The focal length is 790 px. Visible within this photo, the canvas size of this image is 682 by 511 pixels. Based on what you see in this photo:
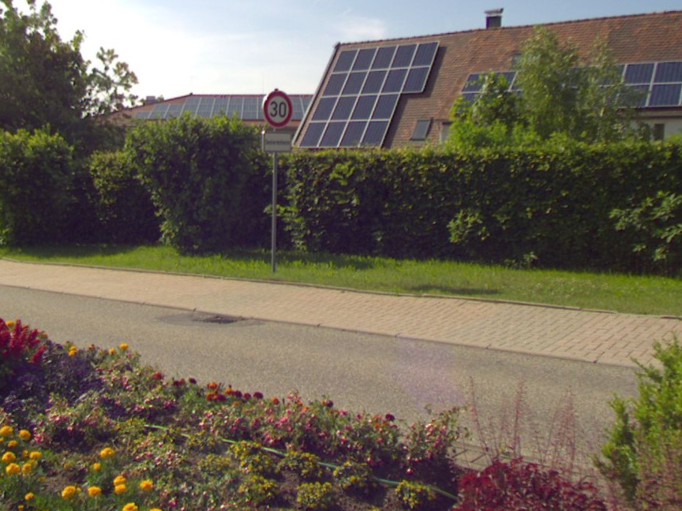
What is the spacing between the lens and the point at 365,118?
118 feet

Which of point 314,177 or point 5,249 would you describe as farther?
point 5,249

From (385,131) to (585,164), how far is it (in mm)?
21358

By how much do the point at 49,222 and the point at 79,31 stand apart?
9806mm

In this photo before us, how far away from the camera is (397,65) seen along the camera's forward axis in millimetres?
37705

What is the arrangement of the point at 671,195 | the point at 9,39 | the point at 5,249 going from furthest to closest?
the point at 9,39 > the point at 5,249 > the point at 671,195

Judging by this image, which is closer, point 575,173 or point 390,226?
point 575,173

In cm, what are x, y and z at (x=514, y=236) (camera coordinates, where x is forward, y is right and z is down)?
(1504, 302, -36)

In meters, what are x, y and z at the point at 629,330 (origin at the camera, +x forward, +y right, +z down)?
(9.06, 2.93, 0.73)

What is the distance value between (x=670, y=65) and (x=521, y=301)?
25.0 meters

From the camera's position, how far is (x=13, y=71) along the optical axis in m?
22.9

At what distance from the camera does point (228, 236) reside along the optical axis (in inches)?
656

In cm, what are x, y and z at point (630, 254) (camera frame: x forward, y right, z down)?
(1430, 469, -6)

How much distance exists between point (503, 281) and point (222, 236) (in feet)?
20.0

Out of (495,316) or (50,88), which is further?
(50,88)

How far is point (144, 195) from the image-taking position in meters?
18.9

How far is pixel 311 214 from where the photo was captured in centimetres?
1719

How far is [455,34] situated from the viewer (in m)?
37.8

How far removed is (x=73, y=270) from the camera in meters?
15.3

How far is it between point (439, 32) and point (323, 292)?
2850 centimetres

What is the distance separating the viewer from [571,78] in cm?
1821

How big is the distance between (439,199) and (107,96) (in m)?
15.2

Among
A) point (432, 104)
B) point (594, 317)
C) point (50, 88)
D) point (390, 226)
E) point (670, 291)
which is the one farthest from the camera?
point (432, 104)
